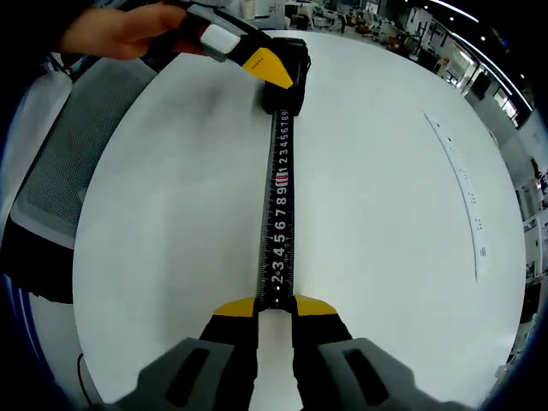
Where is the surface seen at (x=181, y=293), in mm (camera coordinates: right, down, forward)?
(-81, 69, 126)

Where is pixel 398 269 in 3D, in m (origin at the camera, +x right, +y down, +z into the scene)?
(0.111, 0.052, 0.133)

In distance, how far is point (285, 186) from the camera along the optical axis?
13.9cm

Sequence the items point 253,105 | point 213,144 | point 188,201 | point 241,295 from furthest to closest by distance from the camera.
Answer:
point 253,105
point 213,144
point 188,201
point 241,295

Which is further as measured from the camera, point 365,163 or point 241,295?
point 365,163

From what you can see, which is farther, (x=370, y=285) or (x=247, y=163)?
(x=247, y=163)

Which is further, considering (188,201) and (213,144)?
(213,144)

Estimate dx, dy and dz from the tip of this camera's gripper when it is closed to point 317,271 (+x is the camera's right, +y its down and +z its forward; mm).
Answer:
(27, -15, 9)

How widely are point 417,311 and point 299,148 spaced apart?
0.206 meters

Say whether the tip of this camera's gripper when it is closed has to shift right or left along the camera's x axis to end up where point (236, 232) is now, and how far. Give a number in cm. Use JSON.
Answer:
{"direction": "left", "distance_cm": 3.7}

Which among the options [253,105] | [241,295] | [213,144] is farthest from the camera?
[253,105]

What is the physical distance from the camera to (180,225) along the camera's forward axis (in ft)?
0.480

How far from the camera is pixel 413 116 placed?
0.210 metres

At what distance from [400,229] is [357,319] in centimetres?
9.3

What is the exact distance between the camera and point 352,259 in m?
0.137

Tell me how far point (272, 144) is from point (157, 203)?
0.127m

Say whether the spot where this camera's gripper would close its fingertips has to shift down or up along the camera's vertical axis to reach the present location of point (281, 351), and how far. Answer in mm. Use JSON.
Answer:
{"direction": "down", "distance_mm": 48}

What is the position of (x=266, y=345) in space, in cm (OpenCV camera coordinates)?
(-0.8, 10.5, 11.4)

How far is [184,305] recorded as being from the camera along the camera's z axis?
0.403ft

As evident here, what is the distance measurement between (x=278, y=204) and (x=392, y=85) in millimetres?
362

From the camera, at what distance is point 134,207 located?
0.152 m

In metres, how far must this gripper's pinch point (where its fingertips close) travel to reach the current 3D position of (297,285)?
0.014

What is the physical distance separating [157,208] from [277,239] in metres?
0.124

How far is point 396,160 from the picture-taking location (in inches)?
6.82

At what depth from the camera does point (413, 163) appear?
6.84 inches

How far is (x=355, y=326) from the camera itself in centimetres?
11.8

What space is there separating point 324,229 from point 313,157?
0.072 meters
